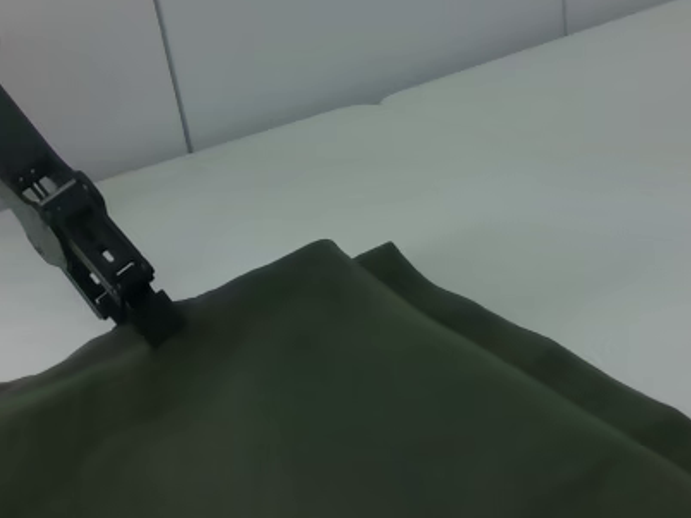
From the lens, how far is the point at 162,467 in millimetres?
399

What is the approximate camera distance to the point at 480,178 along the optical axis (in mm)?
654

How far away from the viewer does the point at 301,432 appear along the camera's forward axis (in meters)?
0.409

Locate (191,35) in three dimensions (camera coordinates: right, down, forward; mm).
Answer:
(-120, -175, 809)

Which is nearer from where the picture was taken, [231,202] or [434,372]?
[434,372]

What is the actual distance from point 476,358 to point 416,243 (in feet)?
0.468

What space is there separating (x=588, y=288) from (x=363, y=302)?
0.105m

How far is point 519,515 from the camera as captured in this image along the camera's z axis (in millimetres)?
346

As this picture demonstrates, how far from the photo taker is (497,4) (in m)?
0.931

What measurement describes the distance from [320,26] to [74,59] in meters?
0.205

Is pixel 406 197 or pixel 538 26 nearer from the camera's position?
pixel 406 197

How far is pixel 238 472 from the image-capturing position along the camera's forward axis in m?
0.390

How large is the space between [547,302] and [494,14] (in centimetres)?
50.7

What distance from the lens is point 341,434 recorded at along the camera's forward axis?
0.404 metres

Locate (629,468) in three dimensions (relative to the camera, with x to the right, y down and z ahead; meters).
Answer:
(0.096, 0.071, 0.358)

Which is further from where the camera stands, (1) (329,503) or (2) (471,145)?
(2) (471,145)

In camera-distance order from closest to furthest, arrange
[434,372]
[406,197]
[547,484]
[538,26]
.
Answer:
[547,484] → [434,372] → [406,197] → [538,26]

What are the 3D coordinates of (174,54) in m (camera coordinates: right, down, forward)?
(-0.134, -0.160, 0.808)

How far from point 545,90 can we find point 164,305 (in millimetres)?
433

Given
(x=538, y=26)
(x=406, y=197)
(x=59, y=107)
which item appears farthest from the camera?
(x=538, y=26)

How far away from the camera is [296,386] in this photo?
1.440ft

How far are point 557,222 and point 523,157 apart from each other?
4.65 inches

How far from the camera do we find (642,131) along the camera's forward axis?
0.684m
